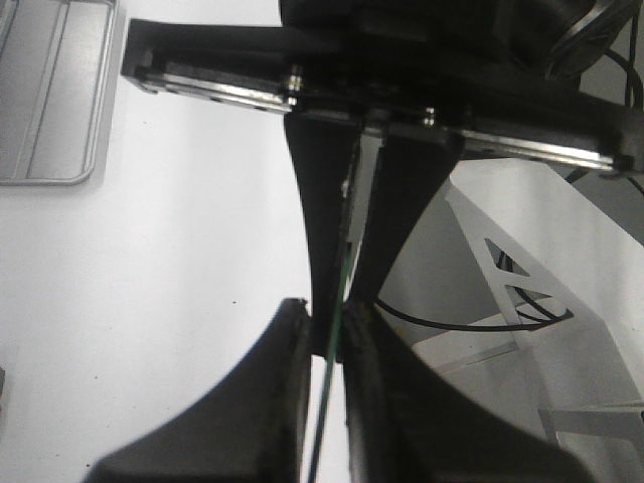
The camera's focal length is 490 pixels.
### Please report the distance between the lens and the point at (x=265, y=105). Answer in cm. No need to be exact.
roughly 14 centimetres

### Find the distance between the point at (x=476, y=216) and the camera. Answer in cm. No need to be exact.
roughly 44 centimetres

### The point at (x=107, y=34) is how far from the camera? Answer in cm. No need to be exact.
roughly 46 centimetres

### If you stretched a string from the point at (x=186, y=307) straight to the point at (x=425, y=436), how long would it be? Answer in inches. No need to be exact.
roughly 11 inches

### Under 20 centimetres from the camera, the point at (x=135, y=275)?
nope

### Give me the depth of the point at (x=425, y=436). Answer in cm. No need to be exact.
roughly 6 centimetres

